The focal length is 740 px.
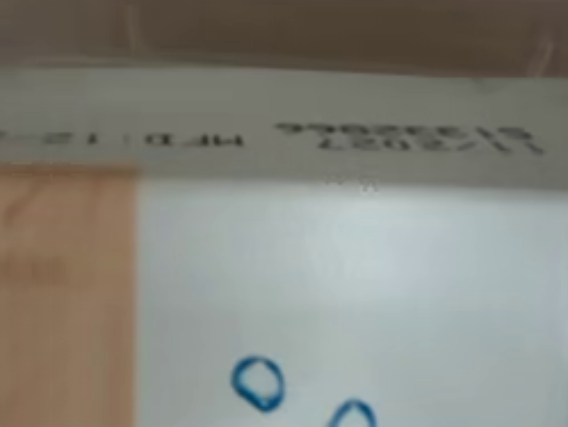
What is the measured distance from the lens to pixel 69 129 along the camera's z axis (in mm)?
60

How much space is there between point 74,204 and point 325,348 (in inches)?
0.78

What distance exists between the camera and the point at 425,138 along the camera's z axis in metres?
0.063

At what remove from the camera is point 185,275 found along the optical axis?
50mm

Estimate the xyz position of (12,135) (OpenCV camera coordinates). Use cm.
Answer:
(-2.1, -0.6, 5.7)

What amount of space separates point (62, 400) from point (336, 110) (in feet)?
0.116

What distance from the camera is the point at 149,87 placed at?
7.5 centimetres

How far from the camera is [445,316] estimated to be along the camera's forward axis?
0.170 feet

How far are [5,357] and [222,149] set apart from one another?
0.022 metres

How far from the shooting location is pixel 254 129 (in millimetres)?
62

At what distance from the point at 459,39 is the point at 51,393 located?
0.156 meters

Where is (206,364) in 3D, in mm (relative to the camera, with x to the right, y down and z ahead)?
(-6, 11, 51)

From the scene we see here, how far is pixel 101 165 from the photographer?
0.052m

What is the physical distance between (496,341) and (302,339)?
0.044 feet

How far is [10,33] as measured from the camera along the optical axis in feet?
0.619

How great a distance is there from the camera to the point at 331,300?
0.051 meters

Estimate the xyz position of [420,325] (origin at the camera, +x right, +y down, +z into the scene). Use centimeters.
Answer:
(0.9, 0.8, 5.2)
